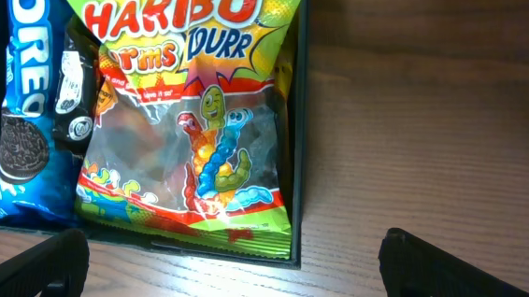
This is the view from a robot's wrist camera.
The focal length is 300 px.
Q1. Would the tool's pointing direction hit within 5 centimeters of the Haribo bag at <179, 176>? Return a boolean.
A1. True

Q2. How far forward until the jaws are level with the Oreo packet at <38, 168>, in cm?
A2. 8.2

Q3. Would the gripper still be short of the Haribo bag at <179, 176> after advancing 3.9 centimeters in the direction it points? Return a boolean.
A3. True

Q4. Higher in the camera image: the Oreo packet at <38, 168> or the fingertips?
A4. The Oreo packet at <38, 168>

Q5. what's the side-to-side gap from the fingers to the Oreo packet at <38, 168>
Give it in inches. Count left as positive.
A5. 4.5

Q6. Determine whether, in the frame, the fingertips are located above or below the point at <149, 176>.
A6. Below

